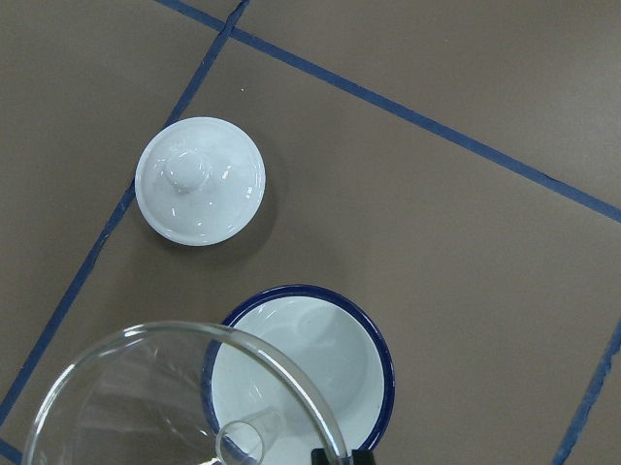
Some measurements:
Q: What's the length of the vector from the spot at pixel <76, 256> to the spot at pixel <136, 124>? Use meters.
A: Roughly 0.125 meters in a straight line.
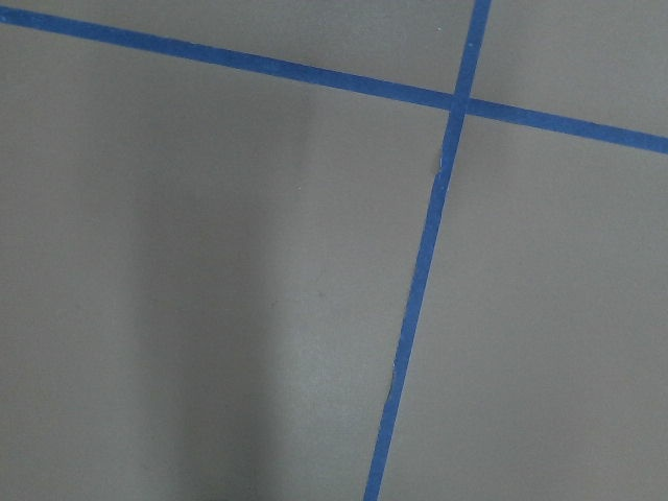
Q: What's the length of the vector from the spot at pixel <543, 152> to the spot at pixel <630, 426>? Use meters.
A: Roughly 0.205 meters in a straight line.
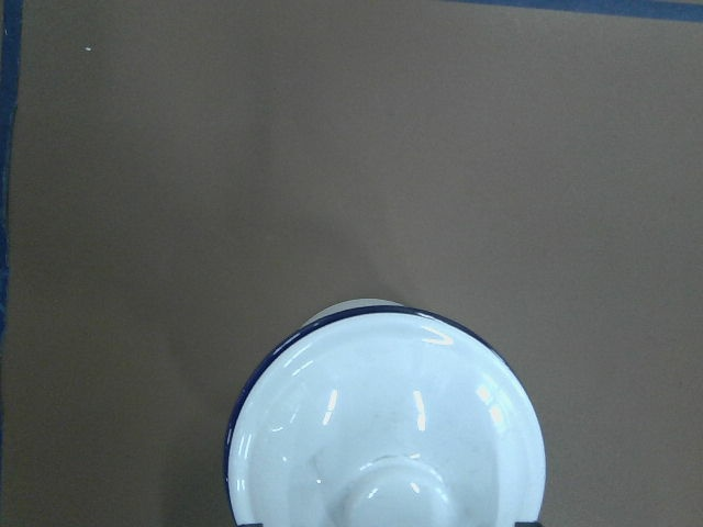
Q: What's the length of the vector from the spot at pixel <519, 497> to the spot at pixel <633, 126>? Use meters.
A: Roughly 0.212 meters in a straight line.
